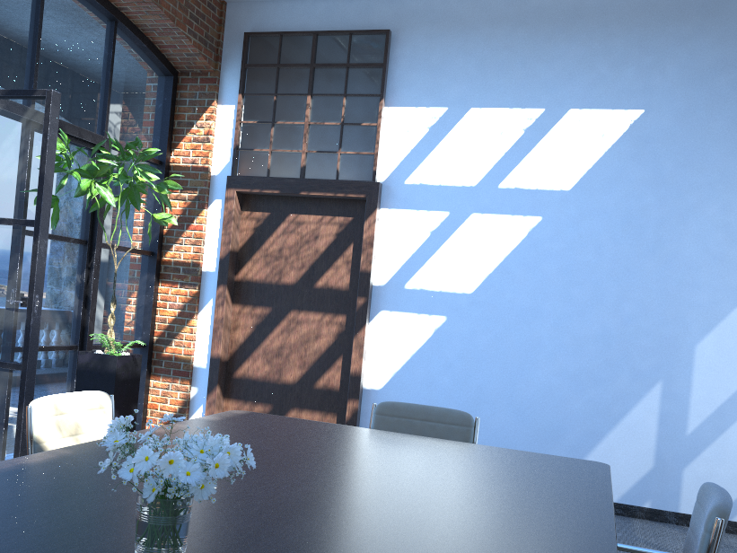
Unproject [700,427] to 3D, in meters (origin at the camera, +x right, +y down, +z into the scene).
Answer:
(2.45, 1.12, 5.93)

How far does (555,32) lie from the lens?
6.41 m

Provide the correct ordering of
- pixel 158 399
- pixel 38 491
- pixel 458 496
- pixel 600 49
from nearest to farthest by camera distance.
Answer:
pixel 38 491 < pixel 458 496 < pixel 600 49 < pixel 158 399

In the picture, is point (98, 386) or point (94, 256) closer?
point (98, 386)

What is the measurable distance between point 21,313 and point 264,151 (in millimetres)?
2987

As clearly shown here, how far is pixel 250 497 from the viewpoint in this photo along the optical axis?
7.39 feet

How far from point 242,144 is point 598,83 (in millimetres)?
2994

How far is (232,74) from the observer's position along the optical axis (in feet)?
23.5

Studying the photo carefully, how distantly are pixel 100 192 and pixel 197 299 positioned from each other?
73.1 inches

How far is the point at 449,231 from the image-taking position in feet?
21.4

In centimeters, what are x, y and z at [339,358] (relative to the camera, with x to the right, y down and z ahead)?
(-25, 70, 678)

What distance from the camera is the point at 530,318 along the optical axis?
20.7ft

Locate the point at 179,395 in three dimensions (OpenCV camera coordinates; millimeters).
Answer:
(-1696, 1070, 7052)

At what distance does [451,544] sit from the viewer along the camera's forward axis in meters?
2.00

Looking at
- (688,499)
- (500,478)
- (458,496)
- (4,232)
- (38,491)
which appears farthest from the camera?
(688,499)

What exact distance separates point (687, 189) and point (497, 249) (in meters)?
1.45

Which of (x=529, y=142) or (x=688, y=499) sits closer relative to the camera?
(x=688, y=499)

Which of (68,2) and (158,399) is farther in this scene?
(158,399)

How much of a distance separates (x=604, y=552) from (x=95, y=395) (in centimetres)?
219

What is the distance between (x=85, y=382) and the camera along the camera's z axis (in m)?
5.58

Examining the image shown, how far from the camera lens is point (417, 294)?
259 inches

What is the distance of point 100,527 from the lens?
1.83m

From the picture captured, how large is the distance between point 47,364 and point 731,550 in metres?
5.01
